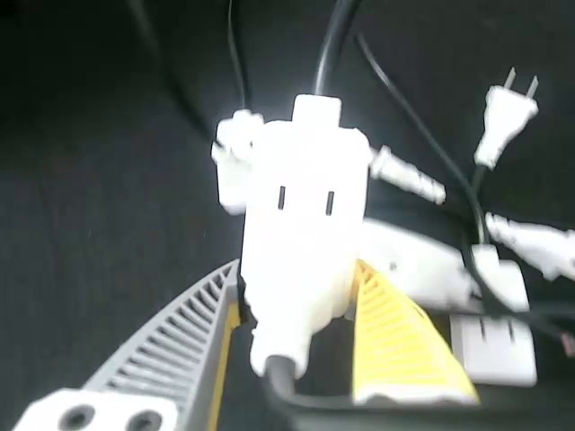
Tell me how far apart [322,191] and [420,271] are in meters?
0.092

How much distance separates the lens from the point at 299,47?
260mm

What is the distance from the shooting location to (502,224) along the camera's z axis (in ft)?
0.688

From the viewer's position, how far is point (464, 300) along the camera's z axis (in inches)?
7.13

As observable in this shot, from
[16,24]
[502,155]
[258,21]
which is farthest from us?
[16,24]

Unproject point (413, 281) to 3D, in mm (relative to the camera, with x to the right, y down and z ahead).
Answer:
(60, 32, 182)

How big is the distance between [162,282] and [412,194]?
0.145 m

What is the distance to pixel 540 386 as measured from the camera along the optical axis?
7.35 inches

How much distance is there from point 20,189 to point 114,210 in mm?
68

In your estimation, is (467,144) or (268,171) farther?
(467,144)

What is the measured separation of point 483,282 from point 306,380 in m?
0.096

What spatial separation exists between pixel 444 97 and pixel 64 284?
0.242 m

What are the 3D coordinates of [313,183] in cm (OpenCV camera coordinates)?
(1.0, -0.7, 11.4)

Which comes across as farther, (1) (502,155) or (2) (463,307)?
(1) (502,155)

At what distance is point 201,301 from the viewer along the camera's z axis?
110mm

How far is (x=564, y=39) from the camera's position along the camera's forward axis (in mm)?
236

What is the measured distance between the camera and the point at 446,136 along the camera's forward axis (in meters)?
0.228

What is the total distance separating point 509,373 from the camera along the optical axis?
17.3 cm

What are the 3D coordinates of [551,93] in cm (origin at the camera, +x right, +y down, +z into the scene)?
(15.2, -6.5, 22.8)

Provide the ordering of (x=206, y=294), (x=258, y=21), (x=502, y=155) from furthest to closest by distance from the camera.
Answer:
(x=258, y=21), (x=502, y=155), (x=206, y=294)

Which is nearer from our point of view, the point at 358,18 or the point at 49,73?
the point at 358,18

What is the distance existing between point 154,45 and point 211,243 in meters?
0.148

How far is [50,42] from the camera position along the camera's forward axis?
11.51 inches
